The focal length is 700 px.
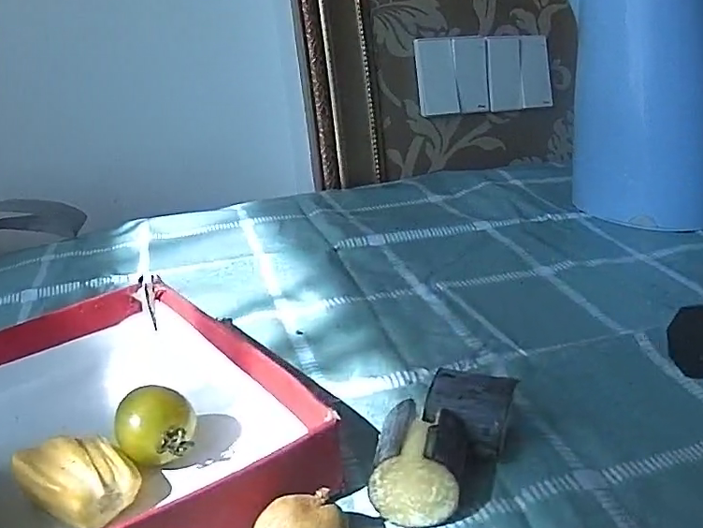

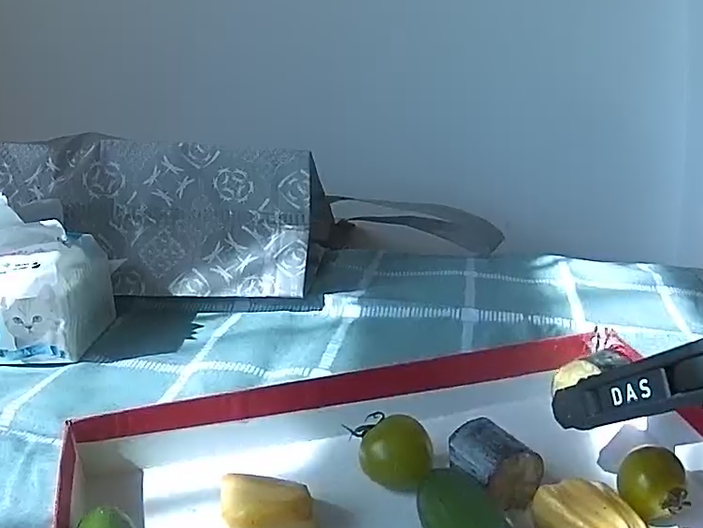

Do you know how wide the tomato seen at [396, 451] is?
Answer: Approximately 35 millimeters.
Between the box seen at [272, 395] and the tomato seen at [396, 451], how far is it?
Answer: It comes to 77 millimeters.
